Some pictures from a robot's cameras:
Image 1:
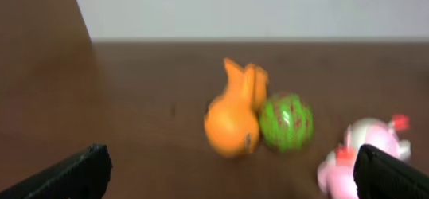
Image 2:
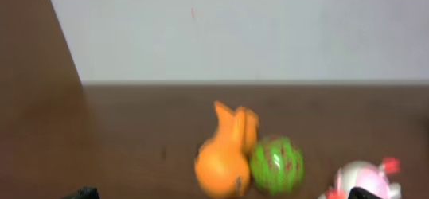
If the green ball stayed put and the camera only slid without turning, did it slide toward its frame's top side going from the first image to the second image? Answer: Yes.
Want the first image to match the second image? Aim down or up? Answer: Up.
